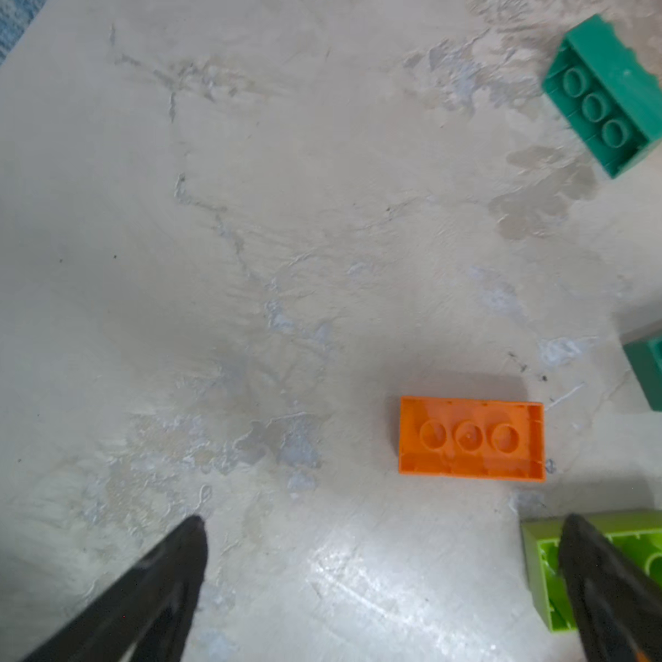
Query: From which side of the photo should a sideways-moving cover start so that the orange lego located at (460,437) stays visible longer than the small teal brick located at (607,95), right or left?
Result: right
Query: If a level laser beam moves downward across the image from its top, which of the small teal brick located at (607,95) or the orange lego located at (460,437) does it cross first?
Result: the small teal brick
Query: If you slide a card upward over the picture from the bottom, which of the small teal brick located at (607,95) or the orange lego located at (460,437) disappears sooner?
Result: the orange lego
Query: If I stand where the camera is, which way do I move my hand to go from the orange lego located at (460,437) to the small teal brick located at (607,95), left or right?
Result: right
